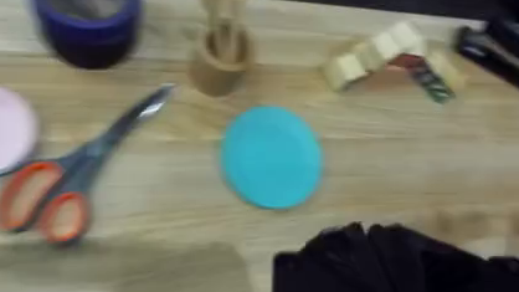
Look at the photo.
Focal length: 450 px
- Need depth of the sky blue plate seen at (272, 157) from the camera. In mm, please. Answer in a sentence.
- The sky blue plate seen at (272, 157) lies at roughly 494 millimeters from the camera.
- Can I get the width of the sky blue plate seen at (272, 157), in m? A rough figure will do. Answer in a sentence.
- The width across the sky blue plate seen at (272, 157) works out to 0.12 meters.
